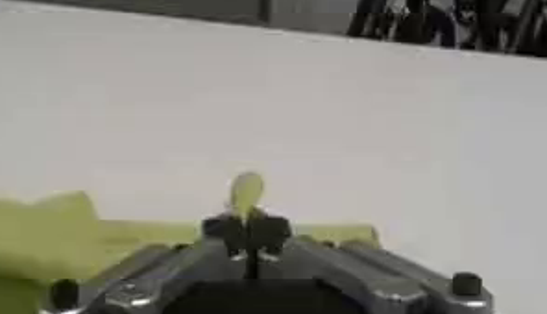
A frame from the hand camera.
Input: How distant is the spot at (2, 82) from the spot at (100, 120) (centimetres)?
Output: I'd say 10 centimetres.
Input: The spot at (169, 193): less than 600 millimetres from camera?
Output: yes
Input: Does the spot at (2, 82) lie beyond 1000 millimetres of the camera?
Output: no
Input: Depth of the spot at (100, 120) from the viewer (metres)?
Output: Depth: 0.41 metres.
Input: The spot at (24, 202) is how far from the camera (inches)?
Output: That's 13 inches.
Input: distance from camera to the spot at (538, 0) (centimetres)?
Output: It's 108 centimetres away.
